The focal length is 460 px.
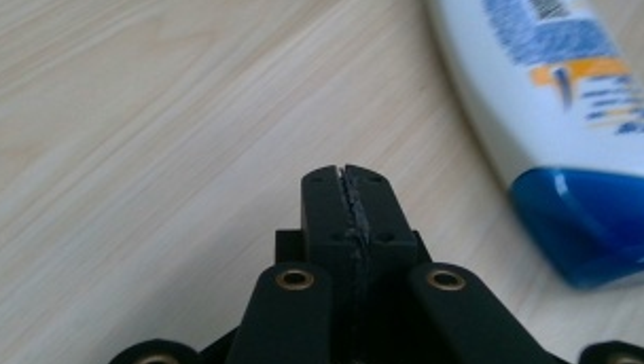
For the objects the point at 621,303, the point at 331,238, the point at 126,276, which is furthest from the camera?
the point at 621,303

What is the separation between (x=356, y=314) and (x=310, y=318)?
19 millimetres

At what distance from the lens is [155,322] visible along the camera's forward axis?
134 mm

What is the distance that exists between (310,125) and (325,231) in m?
0.097

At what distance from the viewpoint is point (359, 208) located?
0.293 feet

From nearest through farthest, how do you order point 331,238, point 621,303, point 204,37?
point 331,238
point 621,303
point 204,37

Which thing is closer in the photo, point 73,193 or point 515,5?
point 73,193

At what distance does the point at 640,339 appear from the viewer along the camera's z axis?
157 mm

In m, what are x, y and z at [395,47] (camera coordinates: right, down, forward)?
(0.031, -0.058, 0.199)

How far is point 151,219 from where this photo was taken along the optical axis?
0.486 feet

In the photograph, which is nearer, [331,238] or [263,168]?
[331,238]

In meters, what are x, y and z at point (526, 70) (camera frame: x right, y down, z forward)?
(0.072, -0.039, 0.165)

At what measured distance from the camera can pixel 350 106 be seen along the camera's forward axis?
0.181 m

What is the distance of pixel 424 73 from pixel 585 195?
0.260 ft

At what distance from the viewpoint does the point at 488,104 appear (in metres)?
0.168

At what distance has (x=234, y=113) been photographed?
0.171 meters

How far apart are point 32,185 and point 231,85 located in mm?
78

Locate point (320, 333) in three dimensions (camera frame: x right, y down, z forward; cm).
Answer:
(0.0, 1.9, 5.9)

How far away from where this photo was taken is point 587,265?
15.1 cm

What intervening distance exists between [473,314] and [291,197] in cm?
10.1

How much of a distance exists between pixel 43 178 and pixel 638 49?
0.262 meters

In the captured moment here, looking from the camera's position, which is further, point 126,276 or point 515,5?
point 515,5

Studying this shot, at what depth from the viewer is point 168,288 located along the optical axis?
0.139 m
